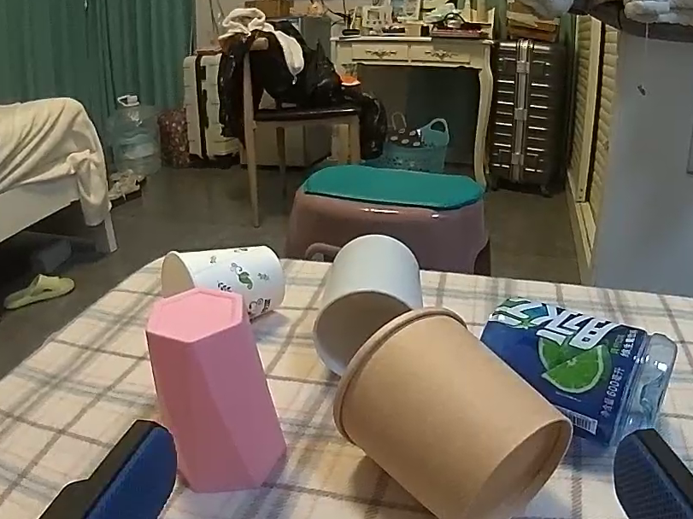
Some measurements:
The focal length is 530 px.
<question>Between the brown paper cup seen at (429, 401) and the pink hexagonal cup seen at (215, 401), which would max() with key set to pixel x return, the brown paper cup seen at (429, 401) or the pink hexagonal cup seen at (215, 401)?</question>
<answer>the brown paper cup</answer>
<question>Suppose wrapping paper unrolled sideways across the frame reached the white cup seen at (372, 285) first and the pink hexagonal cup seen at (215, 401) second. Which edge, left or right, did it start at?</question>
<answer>right</answer>
